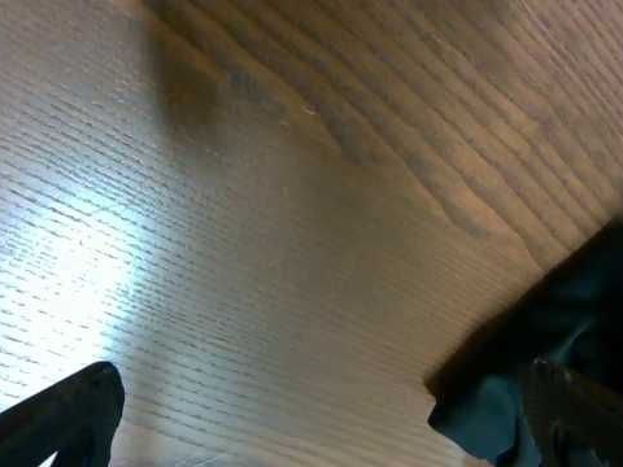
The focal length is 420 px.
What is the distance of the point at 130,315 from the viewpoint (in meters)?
0.20

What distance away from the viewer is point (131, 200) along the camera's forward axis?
18.4 cm

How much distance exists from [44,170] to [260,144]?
8.8cm

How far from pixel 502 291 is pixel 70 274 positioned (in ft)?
0.78

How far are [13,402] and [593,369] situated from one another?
362 millimetres

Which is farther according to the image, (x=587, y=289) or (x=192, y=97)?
(x=587, y=289)

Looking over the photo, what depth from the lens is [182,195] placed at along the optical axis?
0.19m

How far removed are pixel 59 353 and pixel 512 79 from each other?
260 millimetres

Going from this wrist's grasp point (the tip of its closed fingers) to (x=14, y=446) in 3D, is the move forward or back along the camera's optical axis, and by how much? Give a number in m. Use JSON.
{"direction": "back", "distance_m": 0.031}

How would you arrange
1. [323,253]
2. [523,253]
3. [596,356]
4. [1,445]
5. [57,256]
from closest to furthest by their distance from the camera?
[1,445] < [57,256] < [323,253] < [523,253] < [596,356]

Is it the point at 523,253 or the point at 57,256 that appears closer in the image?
the point at 57,256

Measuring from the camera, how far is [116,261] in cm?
19.2

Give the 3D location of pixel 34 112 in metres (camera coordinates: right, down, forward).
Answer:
(-0.107, -0.047, 0.164)

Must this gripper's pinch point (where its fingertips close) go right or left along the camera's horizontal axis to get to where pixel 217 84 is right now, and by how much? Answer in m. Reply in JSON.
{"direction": "left", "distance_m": 0.041}

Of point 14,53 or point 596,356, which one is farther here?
point 596,356

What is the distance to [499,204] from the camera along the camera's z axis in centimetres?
23.6

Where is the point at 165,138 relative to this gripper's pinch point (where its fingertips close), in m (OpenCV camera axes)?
(-0.063, -0.074, 0.084)

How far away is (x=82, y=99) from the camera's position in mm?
167

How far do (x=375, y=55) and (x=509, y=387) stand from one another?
223mm

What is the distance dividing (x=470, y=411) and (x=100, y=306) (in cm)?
23.1

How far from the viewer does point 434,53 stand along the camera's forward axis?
197mm

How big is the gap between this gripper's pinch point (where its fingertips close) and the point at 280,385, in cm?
15.6

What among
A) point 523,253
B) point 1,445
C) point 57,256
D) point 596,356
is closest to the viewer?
point 1,445

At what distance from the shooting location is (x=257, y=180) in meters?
0.20

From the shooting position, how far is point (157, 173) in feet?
0.60

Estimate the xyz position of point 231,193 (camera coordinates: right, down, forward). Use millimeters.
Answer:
(-37, -18, 195)

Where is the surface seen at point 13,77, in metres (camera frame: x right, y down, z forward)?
(-0.111, -0.058, 0.159)
